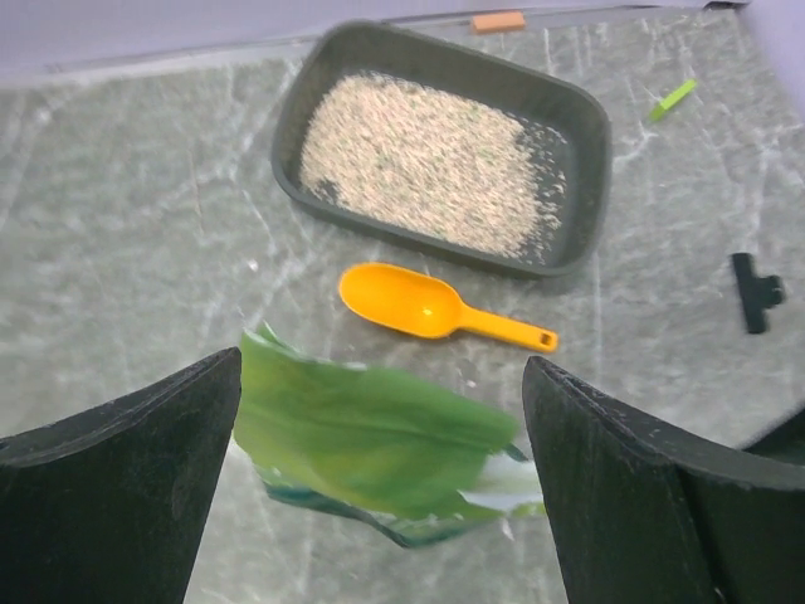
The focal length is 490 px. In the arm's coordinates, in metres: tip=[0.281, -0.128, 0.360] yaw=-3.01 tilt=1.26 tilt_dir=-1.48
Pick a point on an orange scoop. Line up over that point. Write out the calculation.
Orange scoop: at (427, 305)
Where the gripper would land: (369, 392)
Gap right in the picture ≈ 0.075 m
Gap up in the picture ≈ 0.148 m
Picture right, in the arm's axes = (cos(yaw), sin(yaw)) = (cos(-3.01), sin(-3.01)) = (-0.991, -0.131)
Picture up, in the arm's axes = (-sin(yaw), cos(yaw)) = (0.131, -0.991)
Move = gap right × picture right + gap up × picture up = 0.075 × (-0.991, -0.131) + 0.148 × (0.131, -0.991) = (-0.055, -0.156) m
Target = tip + move = (0.281, -0.128) + (-0.055, -0.156) = (0.226, -0.284) m
Distance to move = √((-0.055)² + (-0.156)²) = 0.165 m
Lined up before moving (within 0.02 m)? 0.165 ≥ 0.02, so no
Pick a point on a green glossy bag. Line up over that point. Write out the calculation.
Green glossy bag: at (377, 434)
Where the gripper would land: (369, 392)
Gap right in the picture ≈ 0.006 m
Gap up in the picture ≈ -0.012 m
Picture right, in the arm's axes = (cos(yaw), sin(yaw)) = (cos(-3.01), sin(-3.01)) = (-0.991, -0.131)
Picture up, in the arm's axes = (-sin(yaw), cos(yaw)) = (0.131, -0.991)
Move = gap right × picture right + gap up × picture up = 0.006 × (-0.991, -0.131) + (-0.012) × (0.131, -0.991) = (-0.008, 0.011) m
Target = tip + move = (0.281, -0.128) + (-0.008, 0.011) = (0.273, -0.117) m
Distance to move = √((-0.008)² + 0.011²) = 0.014 m
Lined up before moving (within 0.02 m)? 0.014 < 0.02, so yes
